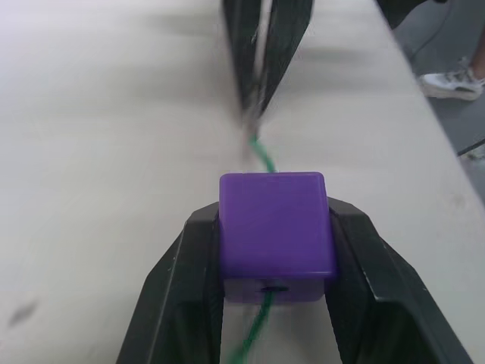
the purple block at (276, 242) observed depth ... 0.072 metres
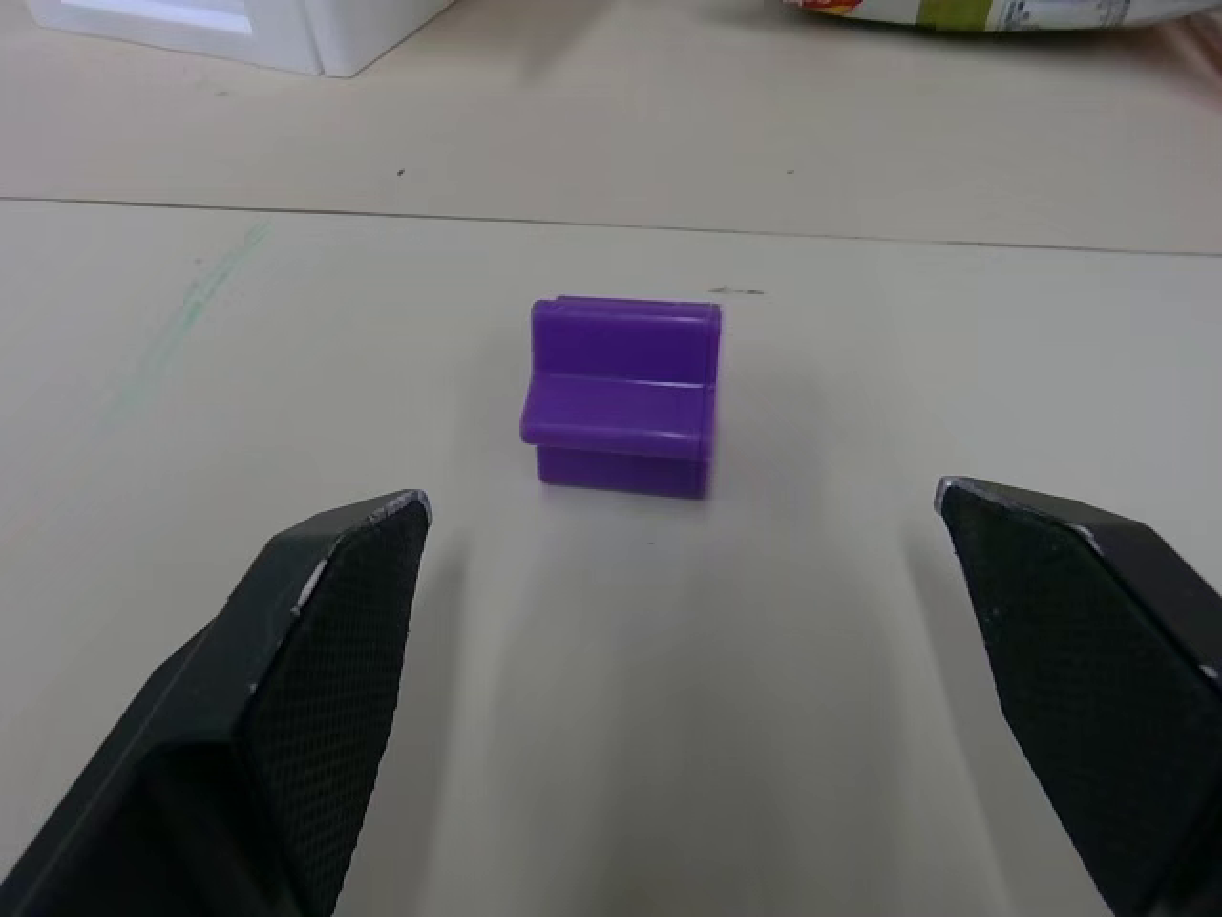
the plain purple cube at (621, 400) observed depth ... 0.121 metres
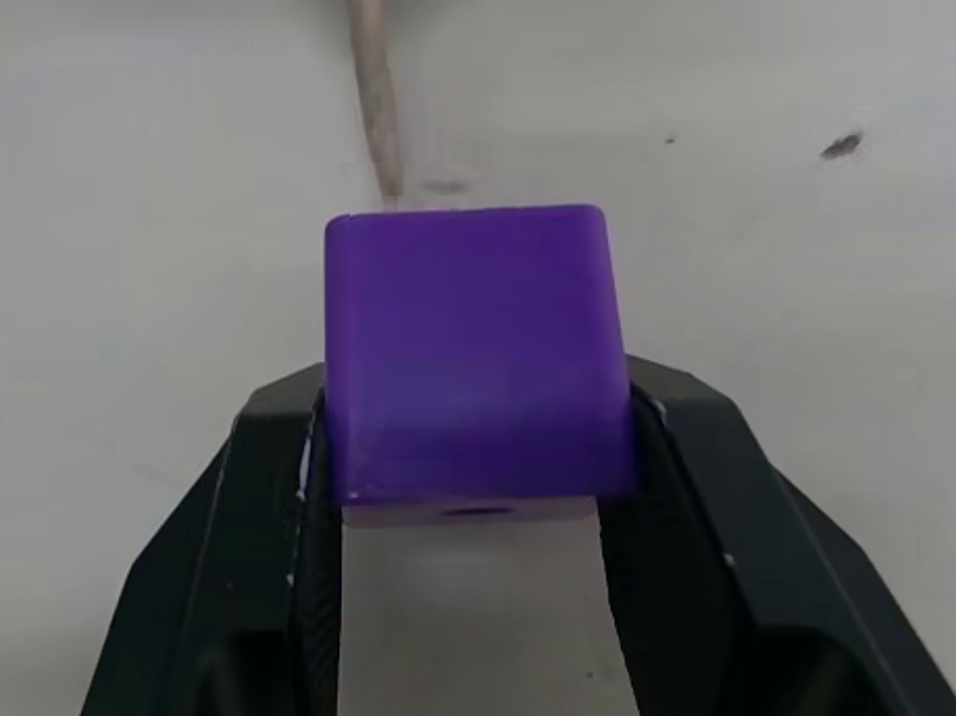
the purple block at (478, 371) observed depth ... 0.076 metres
